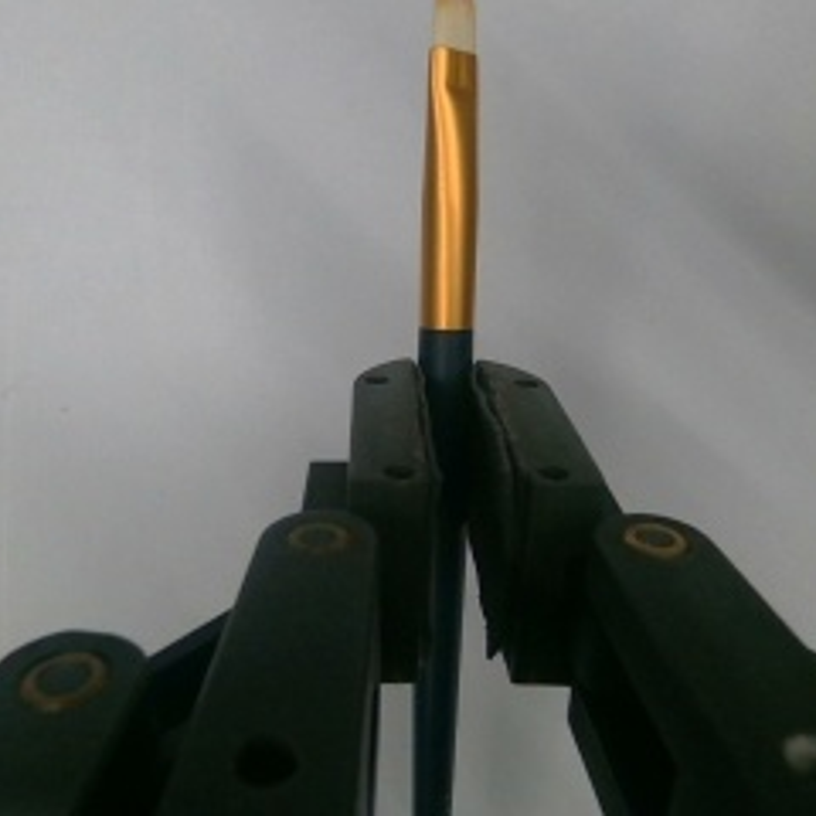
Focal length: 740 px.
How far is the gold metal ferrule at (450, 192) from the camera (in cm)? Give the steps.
Actual size: about 3.1 cm
Opposite edges: (450, 49), (450, 328)
Apparent size = 328 - 49 = 279 px
Depth = focal length * actual size / apparent size = 740 * 3.1 / 279 = 8.2 cm
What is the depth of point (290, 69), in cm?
14.9
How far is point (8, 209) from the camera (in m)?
0.151
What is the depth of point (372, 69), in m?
0.148
